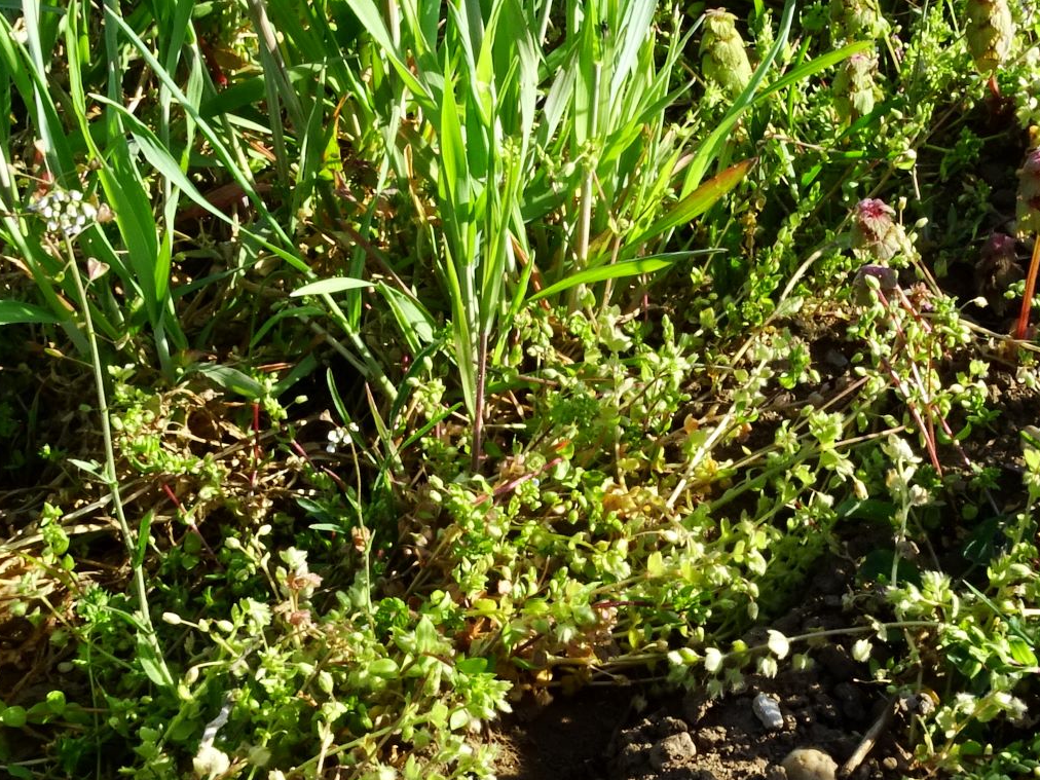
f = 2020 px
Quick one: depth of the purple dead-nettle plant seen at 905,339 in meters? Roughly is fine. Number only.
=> 0.95
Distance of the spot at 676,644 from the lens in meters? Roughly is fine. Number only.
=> 0.87
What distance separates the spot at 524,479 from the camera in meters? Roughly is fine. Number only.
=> 0.87
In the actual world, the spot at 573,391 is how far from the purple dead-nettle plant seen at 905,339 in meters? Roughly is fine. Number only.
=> 0.16
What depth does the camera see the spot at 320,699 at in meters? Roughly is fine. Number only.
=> 0.81
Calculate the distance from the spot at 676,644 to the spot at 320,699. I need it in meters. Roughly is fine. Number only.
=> 0.16
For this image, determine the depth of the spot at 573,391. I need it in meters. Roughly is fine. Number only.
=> 0.90
